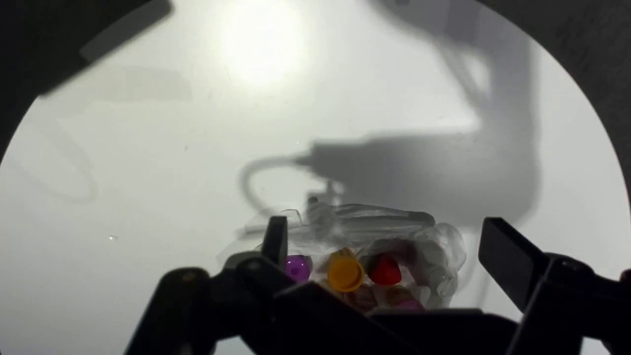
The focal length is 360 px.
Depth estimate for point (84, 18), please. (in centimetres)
46.4
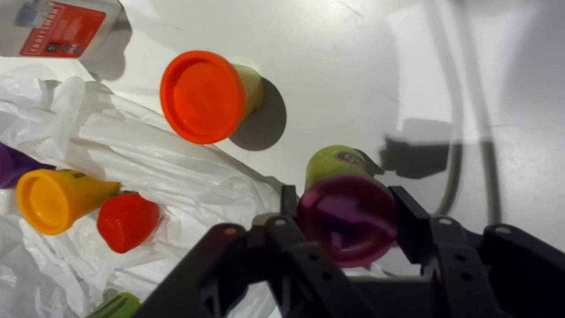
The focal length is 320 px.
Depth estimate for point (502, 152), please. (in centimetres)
18.8
